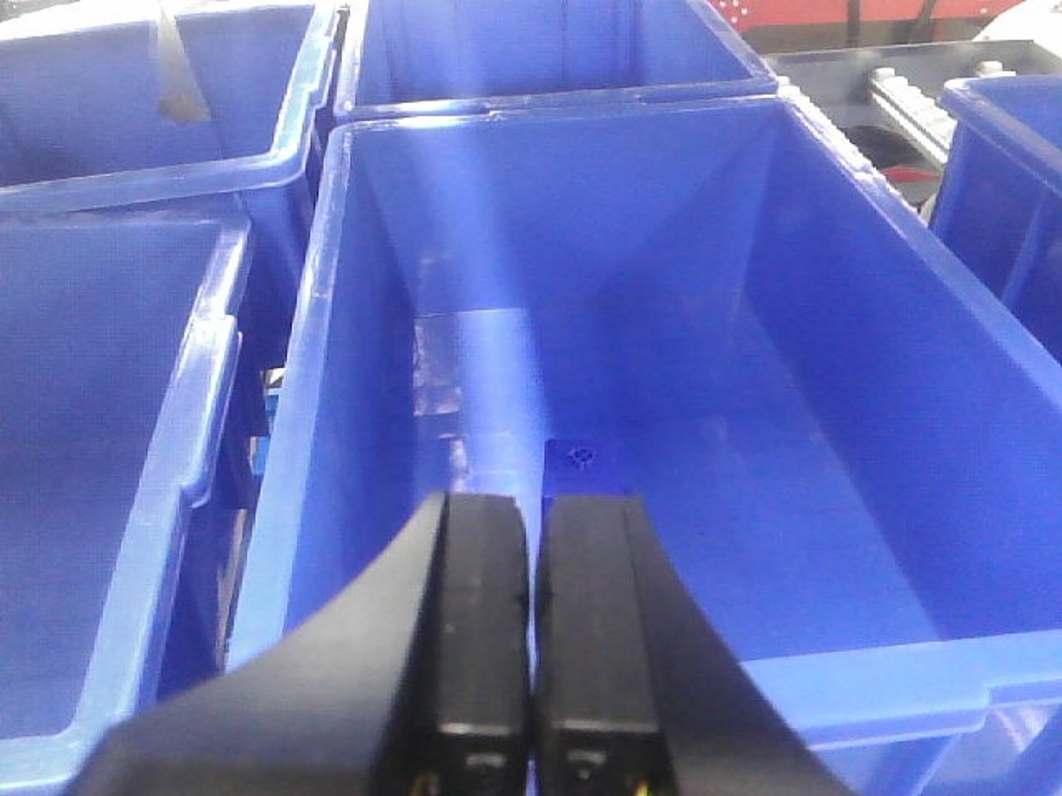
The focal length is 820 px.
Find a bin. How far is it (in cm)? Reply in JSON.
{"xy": [437, 57], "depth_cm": 102.3}
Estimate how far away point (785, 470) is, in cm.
55.2
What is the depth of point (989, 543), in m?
0.407
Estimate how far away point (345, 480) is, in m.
0.400
